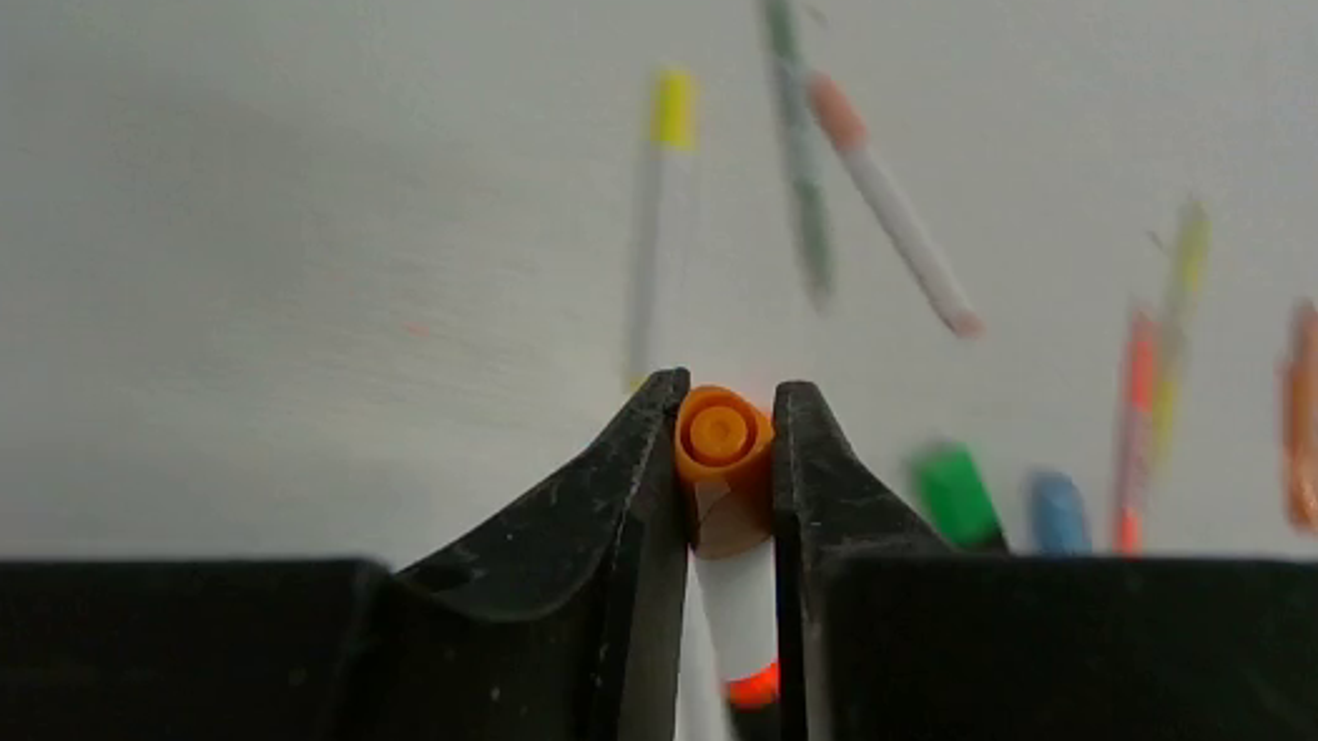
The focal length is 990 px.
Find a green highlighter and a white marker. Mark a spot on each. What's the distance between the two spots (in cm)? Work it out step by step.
Green highlighter: at (945, 470), depth: about 39.6 cm
White marker: at (849, 136), depth: about 40.9 cm
Offset in the image plane: about 14.1 cm
Depth offset = 40.9 - 39.6 = 1.3 cm
Total distance = sqrt(offset in the image plane^2 + depth offset^2) = sqrt(14.1^2 + 1.3^2) = 14.2 cm
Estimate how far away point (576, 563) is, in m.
0.079
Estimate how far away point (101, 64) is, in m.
0.292
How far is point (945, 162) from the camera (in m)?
0.430
